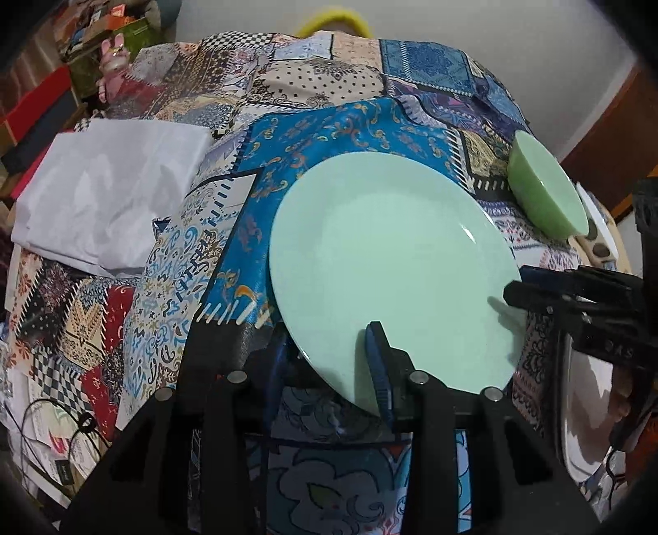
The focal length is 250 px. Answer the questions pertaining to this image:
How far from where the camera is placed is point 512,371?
0.410ft

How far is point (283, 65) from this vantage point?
37.7 cm

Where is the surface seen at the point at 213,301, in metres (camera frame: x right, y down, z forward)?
(-0.071, 0.021, 0.141)

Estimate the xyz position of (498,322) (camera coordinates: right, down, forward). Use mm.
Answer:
(117, 39, 144)

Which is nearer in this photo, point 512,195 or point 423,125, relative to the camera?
point 512,195

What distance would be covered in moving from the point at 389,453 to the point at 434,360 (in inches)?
2.24

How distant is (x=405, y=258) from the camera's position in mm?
152

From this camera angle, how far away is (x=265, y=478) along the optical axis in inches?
3.42

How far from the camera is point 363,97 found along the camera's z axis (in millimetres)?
370

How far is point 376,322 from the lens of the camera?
0.381 ft

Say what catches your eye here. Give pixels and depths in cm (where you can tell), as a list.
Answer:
- pale green plate (391, 255): 15.0 cm
- folded white cloth (107, 202)

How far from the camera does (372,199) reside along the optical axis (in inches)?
6.24

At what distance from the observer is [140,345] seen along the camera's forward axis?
14.8 cm

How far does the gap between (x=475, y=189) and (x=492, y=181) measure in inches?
1.39

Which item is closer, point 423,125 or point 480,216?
point 480,216

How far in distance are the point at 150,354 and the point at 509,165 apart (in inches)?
14.95

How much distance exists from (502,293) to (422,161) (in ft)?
0.467
